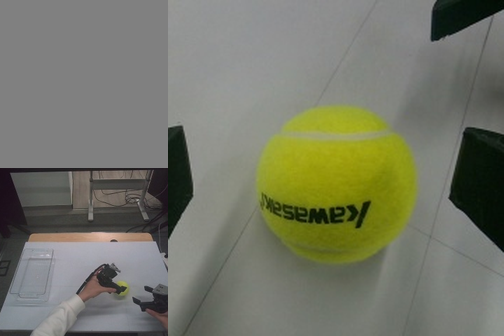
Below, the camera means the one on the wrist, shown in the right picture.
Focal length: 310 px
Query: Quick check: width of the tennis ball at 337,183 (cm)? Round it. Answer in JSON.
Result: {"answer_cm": 6}
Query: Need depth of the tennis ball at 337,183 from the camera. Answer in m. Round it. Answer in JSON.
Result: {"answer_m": 0.10}
